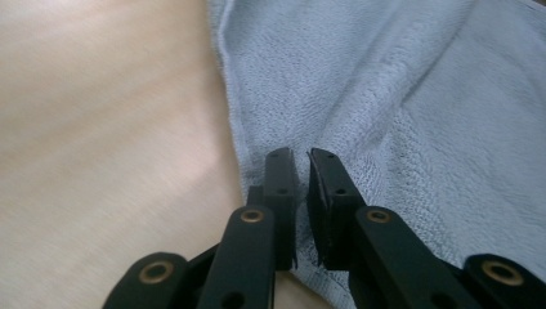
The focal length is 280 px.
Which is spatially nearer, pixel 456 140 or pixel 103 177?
pixel 103 177

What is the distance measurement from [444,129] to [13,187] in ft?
0.670

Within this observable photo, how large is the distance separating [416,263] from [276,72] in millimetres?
100

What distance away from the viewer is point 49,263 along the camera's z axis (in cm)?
8.4

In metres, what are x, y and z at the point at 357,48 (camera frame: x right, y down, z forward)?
(0.052, -0.064, 0.168)

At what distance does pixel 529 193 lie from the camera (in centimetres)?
16.5

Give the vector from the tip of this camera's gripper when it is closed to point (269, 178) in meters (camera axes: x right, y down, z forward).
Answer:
(-0.011, 0.001, -0.029)

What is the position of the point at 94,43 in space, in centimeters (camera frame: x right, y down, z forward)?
(-7.8, -4.9, 12.2)

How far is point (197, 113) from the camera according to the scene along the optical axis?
0.122 meters

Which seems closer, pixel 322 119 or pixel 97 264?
pixel 97 264

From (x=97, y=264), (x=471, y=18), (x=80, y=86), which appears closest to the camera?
(x=97, y=264)

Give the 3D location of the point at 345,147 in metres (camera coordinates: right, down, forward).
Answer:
(0.030, -0.003, 0.112)

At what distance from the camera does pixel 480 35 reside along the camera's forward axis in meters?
0.228

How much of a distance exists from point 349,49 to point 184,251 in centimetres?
14.0

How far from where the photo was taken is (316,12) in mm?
171

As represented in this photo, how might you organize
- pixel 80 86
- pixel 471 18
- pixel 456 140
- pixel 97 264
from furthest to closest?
pixel 471 18, pixel 456 140, pixel 80 86, pixel 97 264

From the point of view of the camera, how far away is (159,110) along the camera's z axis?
0.117 m

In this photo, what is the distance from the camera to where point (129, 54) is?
0.125 meters

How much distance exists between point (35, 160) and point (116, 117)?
3.0 centimetres

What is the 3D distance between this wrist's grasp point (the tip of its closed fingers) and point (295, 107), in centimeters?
2.8

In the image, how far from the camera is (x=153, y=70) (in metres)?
0.125

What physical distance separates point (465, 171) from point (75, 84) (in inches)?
7.65

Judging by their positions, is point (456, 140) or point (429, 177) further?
point (456, 140)

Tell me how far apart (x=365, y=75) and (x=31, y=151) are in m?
0.152

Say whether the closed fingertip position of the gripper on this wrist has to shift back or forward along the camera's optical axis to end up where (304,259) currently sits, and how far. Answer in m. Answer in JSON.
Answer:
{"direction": "back", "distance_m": 0.021}

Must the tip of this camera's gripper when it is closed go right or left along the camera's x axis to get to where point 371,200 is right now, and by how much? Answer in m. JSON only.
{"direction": "right", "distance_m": 0.029}

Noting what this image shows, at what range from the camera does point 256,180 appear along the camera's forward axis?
0.097 meters
